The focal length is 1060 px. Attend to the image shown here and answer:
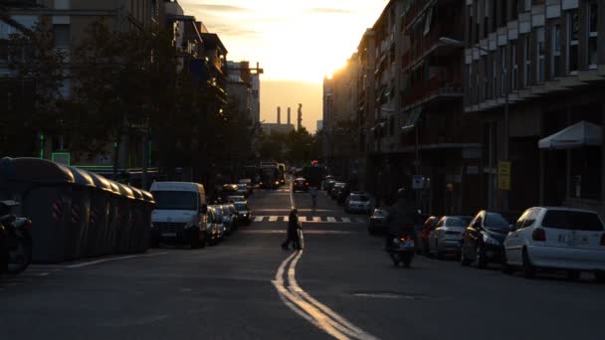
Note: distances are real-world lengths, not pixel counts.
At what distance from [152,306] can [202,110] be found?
61410 mm

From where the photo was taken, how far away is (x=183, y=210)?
3856cm

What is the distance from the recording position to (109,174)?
6519cm

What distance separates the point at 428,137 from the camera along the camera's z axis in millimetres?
68375

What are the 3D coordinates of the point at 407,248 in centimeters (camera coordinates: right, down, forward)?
(230, 171, 2333)

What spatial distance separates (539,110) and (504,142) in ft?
13.8

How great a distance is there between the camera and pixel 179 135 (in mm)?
60375

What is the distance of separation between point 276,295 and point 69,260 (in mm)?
9233

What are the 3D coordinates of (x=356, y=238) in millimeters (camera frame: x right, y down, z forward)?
(2959, 3719, 58031)

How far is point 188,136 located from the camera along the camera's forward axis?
65.7 meters

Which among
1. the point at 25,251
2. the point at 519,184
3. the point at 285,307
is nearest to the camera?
the point at 285,307

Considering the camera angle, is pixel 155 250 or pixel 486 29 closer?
pixel 155 250

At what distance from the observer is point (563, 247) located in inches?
840

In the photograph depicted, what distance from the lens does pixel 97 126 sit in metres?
48.1

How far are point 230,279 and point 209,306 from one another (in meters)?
4.88

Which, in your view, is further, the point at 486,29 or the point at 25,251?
the point at 486,29

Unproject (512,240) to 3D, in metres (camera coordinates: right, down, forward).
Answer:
(4.57, 1.52, 23.11)

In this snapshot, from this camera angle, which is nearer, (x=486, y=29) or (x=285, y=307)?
(x=285, y=307)

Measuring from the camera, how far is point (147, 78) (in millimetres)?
49281

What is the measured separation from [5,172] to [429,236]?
1973cm

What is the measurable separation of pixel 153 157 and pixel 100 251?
53523 mm

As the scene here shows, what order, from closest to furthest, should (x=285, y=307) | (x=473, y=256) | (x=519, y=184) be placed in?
1. (x=285, y=307)
2. (x=473, y=256)
3. (x=519, y=184)

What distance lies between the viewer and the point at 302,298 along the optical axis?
547 inches
